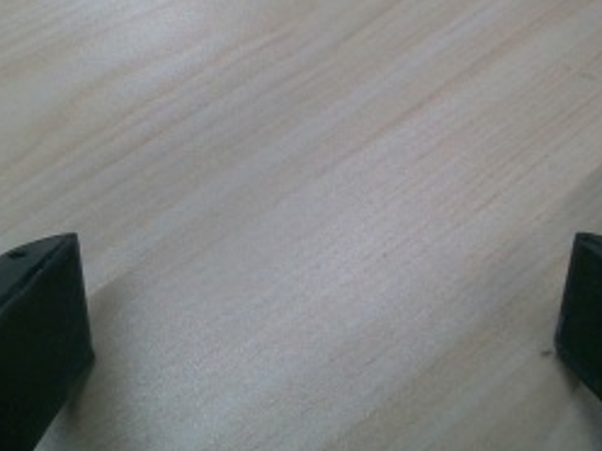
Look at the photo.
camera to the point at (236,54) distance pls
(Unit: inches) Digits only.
5.3

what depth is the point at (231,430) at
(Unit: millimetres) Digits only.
94

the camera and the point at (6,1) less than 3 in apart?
no

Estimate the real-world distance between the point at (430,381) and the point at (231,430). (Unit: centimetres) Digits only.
3.8

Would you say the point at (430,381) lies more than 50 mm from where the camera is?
yes

